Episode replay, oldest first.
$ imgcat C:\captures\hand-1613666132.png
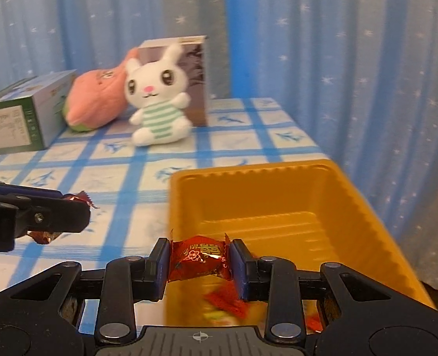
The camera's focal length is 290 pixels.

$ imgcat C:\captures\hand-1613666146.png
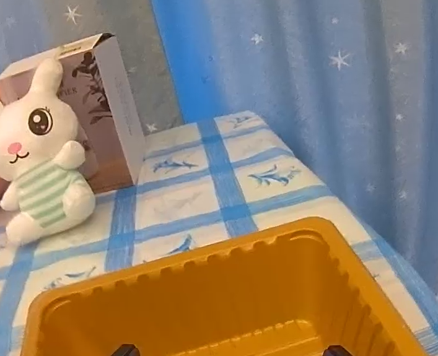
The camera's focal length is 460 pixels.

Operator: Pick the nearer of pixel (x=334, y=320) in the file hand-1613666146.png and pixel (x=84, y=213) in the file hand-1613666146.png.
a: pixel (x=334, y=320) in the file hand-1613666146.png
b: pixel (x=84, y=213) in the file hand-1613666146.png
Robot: a
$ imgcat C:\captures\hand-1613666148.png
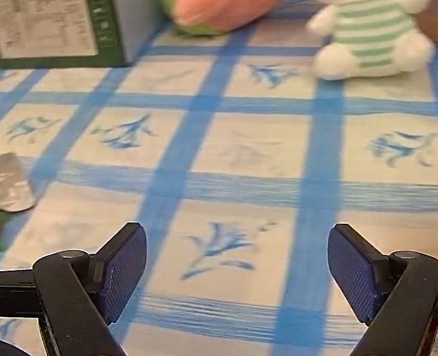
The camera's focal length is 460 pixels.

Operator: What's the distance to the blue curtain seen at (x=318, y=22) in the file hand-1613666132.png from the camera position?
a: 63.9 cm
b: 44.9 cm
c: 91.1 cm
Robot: a
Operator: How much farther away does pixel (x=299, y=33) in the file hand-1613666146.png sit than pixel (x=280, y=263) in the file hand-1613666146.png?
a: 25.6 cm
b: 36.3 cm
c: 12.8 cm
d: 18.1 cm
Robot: b
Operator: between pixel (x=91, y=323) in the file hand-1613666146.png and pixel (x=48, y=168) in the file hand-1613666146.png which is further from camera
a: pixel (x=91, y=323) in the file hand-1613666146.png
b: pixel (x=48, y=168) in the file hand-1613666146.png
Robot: b
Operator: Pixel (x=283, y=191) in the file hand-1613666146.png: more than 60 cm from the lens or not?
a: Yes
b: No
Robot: b
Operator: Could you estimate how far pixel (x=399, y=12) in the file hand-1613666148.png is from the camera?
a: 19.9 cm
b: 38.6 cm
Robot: b
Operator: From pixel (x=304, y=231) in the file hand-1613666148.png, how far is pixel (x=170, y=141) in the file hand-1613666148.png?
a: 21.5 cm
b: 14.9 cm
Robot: b
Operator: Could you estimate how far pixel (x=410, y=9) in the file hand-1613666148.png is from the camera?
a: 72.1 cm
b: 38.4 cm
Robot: b
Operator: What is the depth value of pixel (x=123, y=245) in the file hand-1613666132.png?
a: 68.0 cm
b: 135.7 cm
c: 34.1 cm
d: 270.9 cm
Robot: c
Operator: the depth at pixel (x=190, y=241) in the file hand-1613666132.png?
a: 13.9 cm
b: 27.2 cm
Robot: a
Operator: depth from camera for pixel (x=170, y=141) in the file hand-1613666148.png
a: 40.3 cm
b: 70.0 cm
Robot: a
